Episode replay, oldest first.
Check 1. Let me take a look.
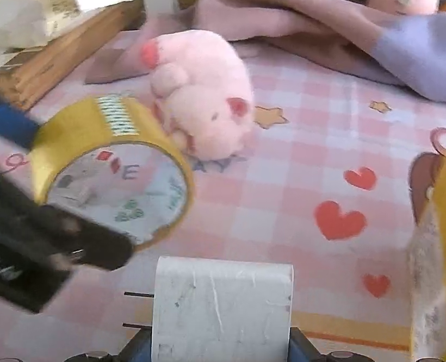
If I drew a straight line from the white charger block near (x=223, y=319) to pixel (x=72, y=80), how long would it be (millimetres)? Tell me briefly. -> Somewhere around 376 millimeters.
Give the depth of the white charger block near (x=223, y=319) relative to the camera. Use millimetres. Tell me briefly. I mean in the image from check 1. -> Looks like 119 millimeters.
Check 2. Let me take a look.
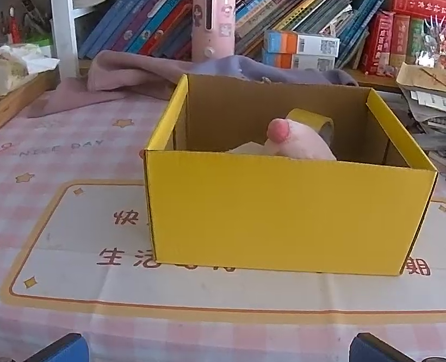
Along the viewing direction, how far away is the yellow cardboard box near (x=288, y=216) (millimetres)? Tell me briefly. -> Roughly 329 millimeters.
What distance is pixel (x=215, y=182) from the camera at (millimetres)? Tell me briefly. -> 315 millimeters.
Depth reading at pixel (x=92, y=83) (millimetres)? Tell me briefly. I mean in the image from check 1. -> Close to 406 millimeters.
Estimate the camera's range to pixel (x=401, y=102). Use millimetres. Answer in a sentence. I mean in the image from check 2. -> I'd say 776 millimeters.
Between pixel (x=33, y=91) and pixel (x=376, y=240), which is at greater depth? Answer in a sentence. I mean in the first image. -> Pixel (x=33, y=91), it's more distant.
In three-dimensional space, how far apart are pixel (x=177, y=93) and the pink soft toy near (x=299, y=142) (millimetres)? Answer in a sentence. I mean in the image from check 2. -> It's about 144 millimeters.
